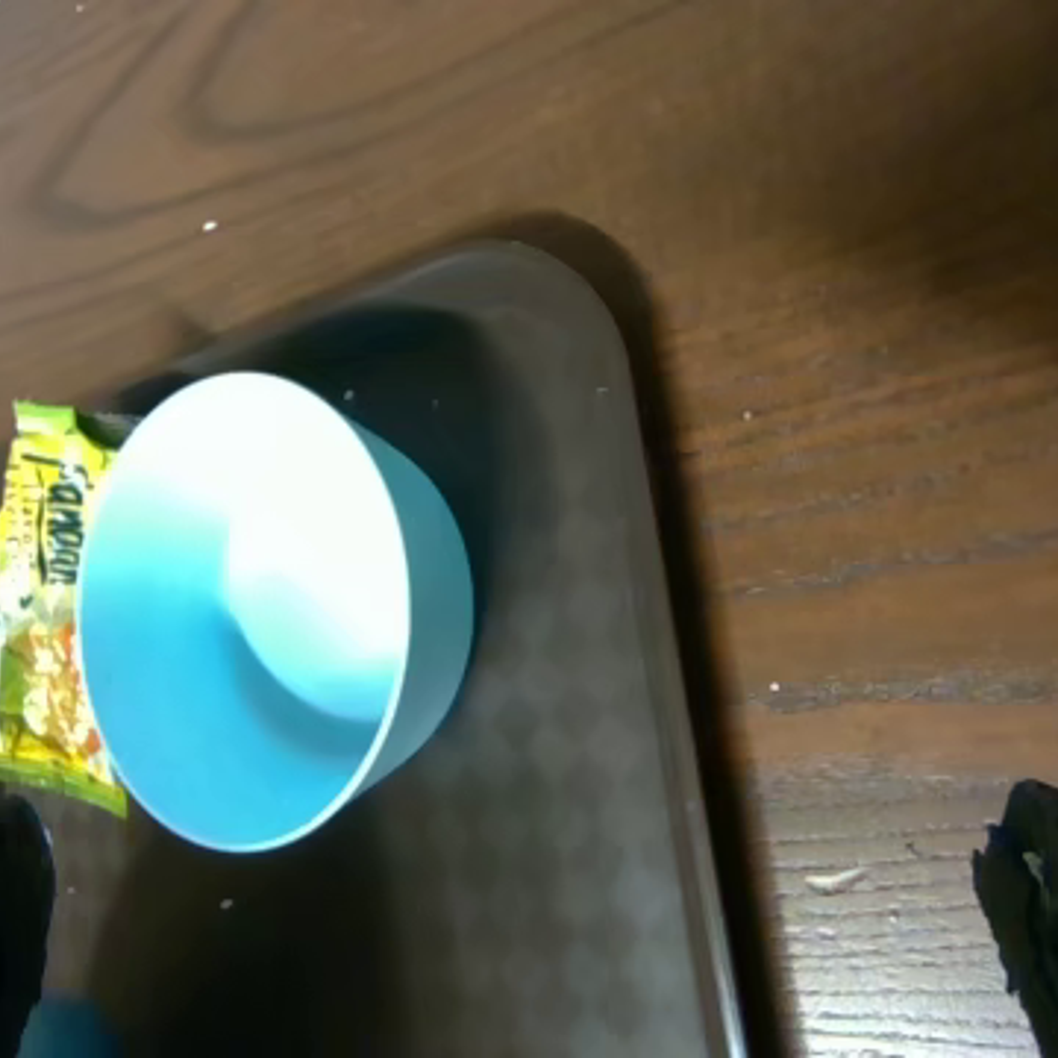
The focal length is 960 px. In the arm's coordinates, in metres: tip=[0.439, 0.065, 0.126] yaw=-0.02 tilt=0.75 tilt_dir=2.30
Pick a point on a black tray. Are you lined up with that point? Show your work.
Black tray: pixel (489, 921)
Where the gripper would land, going straight down: (833, 735)
Error right in the picture ≈ -0.088 m
Error up in the picture ≈ -0.055 m
Picture right, in the arm's axes = (cos(yaw), sin(yaw)) = (cos(-0.02), sin(-0.02)) = (1.000, -0.020)
Picture up, in the arm's axes = (-sin(yaw), cos(yaw)) = (0.020, 1.000)
Move = error right × picture right + error up × picture up = -0.088 × (1.000, -0.020) + (-0.055) × (0.020, 1.000) = (-0.089, -0.053) m
Target = tip + move = (0.439, 0.065) + (-0.089, -0.053) = (0.350, 0.012) m
Distance to move = √((-0.089)² + (-0.053)²) = 0.104 m
Lined up (within 0.02 m)? 0.104 ≥ 0.02, so no
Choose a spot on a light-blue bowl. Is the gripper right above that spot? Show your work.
Light-blue bowl: pixel (271, 562)
Where the gripper would land, going straight down: (833, 735)
Error right in the picture ≈ -0.165 m
Error up in the picture ≈ 0.041 m
Picture right, in the arm's axes = (cos(yaw), sin(yaw)) = (cos(-0.02), sin(-0.02)) = (1.000, -0.020)
Picture up, in the arm's axes = (-sin(yaw), cos(yaw)) = (0.020, 1.000)
Move = error right × picture right + error up × picture up = -0.165 × (1.000, -0.020) + 0.041 × (0.020, 1.000) = (-0.164, 0.044) m
Target = tip + move = (0.439, 0.065) + (-0.164, 0.044) = (0.275, 0.109) m
Distance to move = √((-0.164)² + 0.044²) = 0.170 m
Lined up (within 0.02 m)? 0.170 ≥ 0.02, so no
